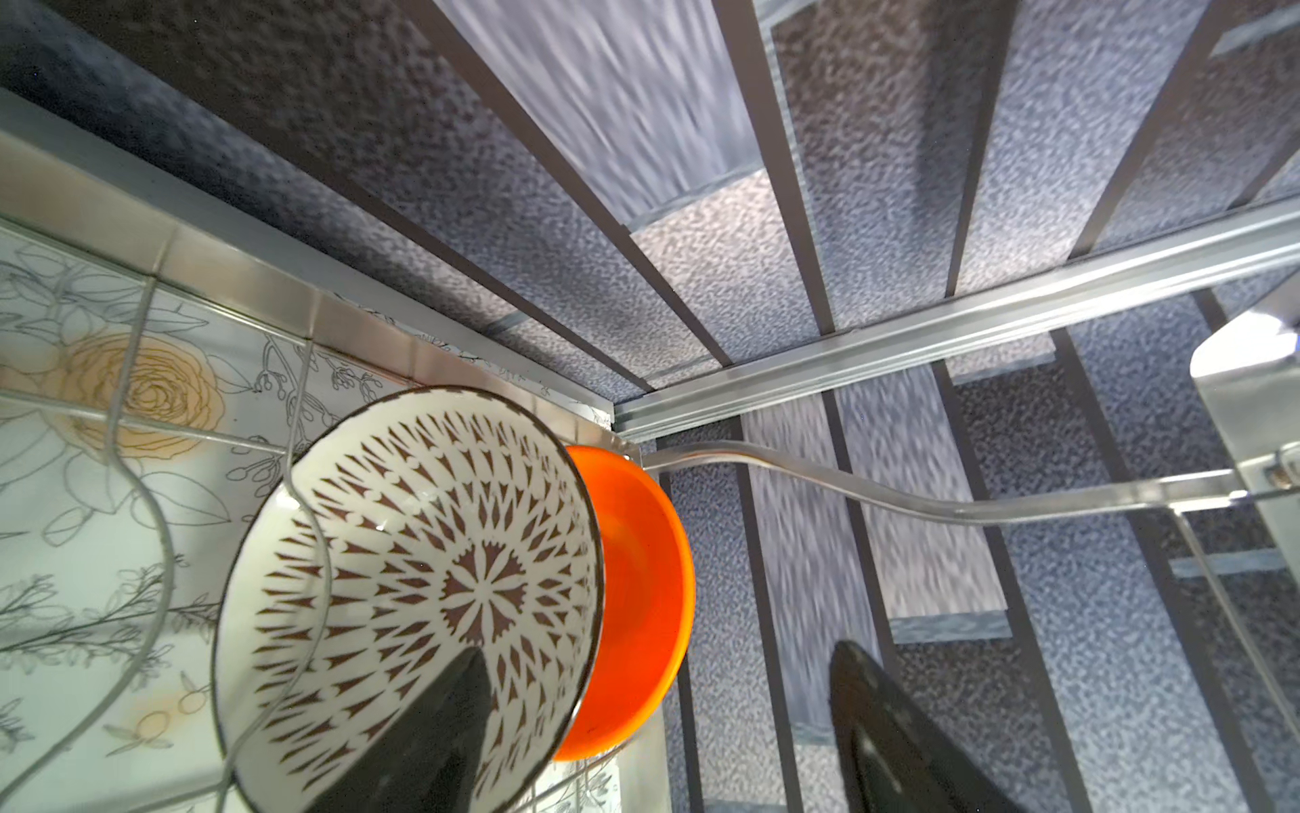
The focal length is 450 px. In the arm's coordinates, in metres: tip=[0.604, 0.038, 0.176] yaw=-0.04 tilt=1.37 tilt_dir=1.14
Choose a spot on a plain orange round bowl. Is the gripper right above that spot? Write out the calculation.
Plain orange round bowl: at (647, 622)
Spot straight below the gripper: (334, 701)
Error right in the picture ~ 0.074 m
Error up in the picture ~ 0.031 m
Picture right, in the arm's axes = (cos(yaw), sin(yaw)) = (cos(-0.04), sin(-0.04)) = (0.999, -0.040)
Picture up, in the arm's axes = (-sin(yaw), cos(yaw)) = (0.040, 0.999)
Move = error right * picture right + error up * picture up = 0.074 * (0.999, -0.040) + 0.031 * (0.040, 0.999) = (0.075, 0.028) m
Target = tip + move = (0.604, 0.038) + (0.075, 0.028) = (0.679, 0.066) m
Distance to move = sqrt(0.075**2 + 0.028**2) = 0.080 m
Lined up (within 0.02 m)? 0.080 >= 0.02, so no
